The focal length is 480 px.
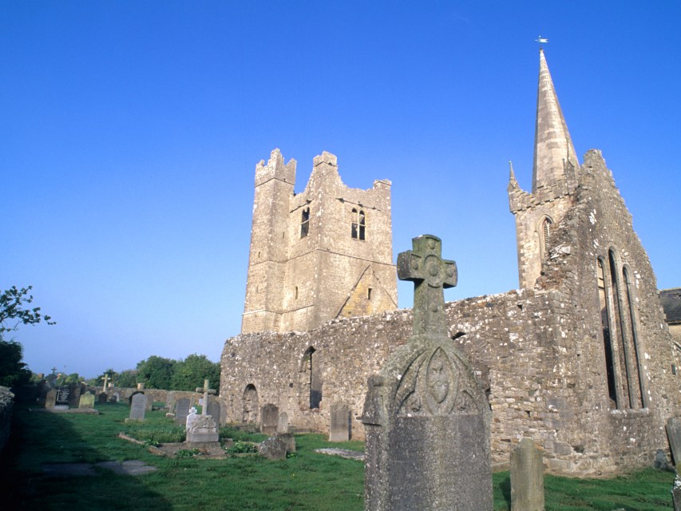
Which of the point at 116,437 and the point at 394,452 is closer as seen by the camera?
the point at 394,452

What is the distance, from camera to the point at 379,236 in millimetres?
34649

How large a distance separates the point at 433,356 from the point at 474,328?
7532 mm

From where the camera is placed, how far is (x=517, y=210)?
24.5 m

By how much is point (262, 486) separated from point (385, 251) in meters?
26.9

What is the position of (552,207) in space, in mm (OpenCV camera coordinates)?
(10232, -2324, 23390)

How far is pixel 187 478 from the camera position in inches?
354

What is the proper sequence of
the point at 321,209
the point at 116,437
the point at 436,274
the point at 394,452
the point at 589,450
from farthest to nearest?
the point at 321,209 > the point at 116,437 > the point at 589,450 > the point at 436,274 > the point at 394,452

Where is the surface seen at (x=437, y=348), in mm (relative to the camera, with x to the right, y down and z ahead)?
(1014, 972, 5038)

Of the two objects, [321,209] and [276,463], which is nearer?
[276,463]

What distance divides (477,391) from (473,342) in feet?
23.1

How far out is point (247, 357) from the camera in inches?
866

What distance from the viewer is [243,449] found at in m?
12.5

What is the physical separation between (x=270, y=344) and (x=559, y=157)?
56.1ft

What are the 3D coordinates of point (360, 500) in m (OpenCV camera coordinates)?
(0.31, 3.88, 7.63)

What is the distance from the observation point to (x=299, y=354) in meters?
19.5

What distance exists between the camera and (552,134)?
25454 millimetres

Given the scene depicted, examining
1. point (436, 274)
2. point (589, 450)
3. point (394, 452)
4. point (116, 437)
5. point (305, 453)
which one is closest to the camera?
point (394, 452)

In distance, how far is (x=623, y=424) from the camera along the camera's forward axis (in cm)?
1138

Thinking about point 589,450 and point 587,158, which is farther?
point 587,158

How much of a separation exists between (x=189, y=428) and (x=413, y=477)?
9.92 metres

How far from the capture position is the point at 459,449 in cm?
488

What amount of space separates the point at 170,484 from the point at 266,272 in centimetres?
2504
